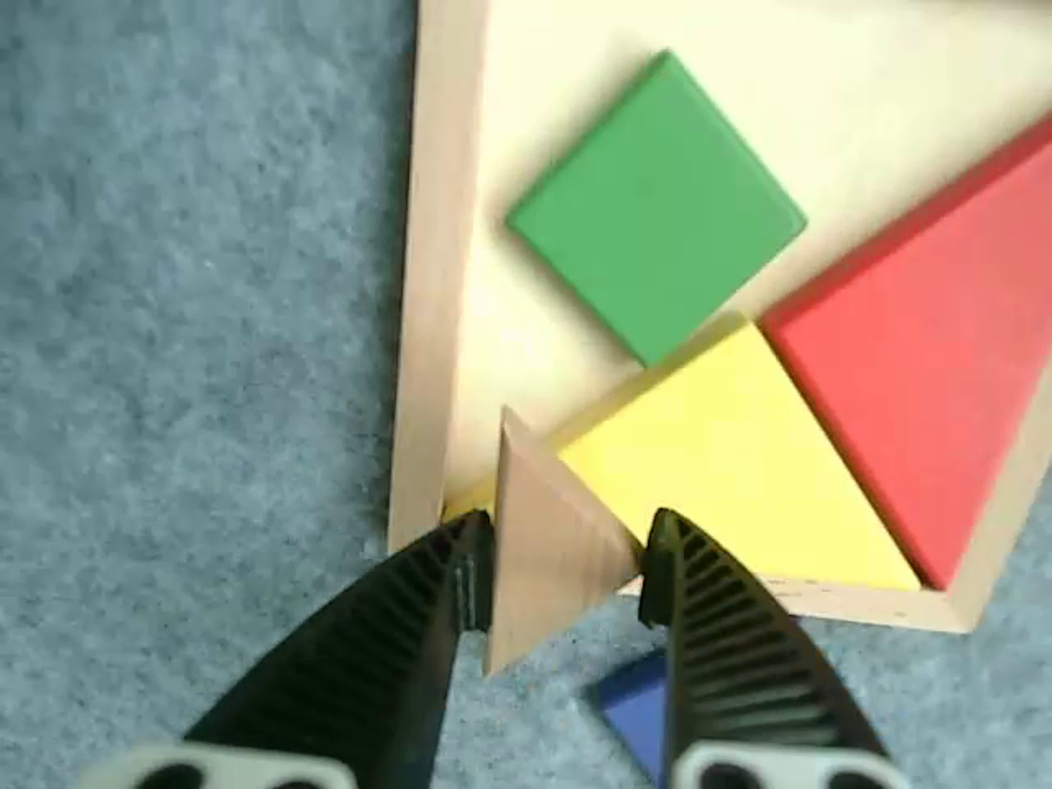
To grasp the green square near column 658, row 204, the gripper must open about 3 centimeters.
A string stretched from the red triangle near column 937, row 370 to the square wooden tray near column 431, row 280 would measure 9 centimeters.
The estimated depth of the green square near column 658, row 204 from the camera is 12 centimeters.
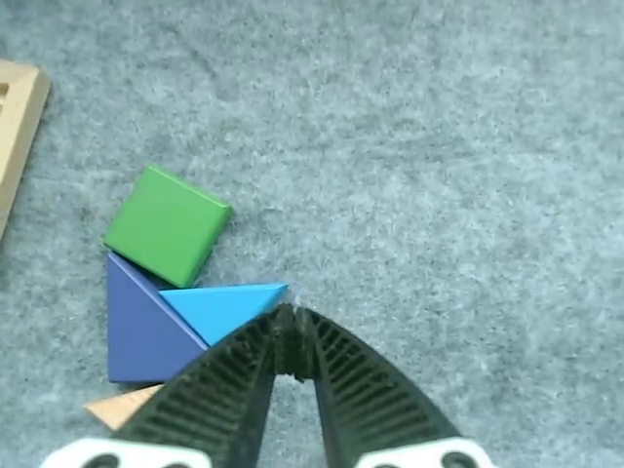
A string stretched from the dark blue triangle near column 135, row 331 to the green square near column 167, row 223 would measure 4 centimeters.
The estimated depth of the dark blue triangle near column 135, row 331 from the camera is 16 centimeters.
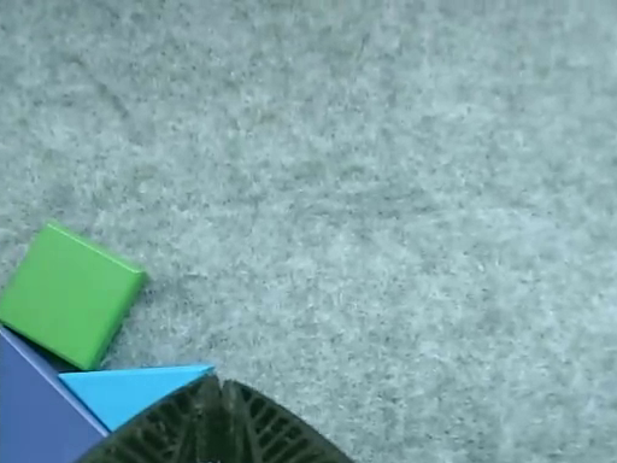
A string stretched from the light blue triangle near column 140, row 388 to the green square near column 70, row 293 would measure 4 centimeters.
The estimated depth of the green square near column 70, row 293 from the camera is 17 centimeters.
